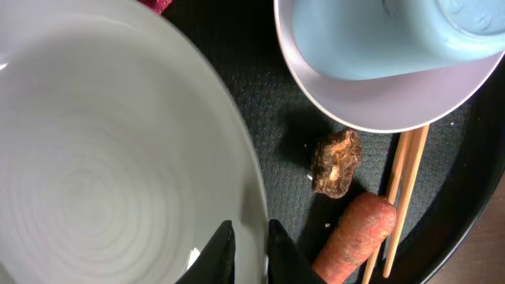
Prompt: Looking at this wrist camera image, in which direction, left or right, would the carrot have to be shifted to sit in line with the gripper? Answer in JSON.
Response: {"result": "left"}

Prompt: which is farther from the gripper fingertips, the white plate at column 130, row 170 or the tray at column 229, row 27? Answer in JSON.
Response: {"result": "tray"}

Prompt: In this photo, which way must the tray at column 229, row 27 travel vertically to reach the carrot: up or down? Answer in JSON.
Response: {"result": "down"}

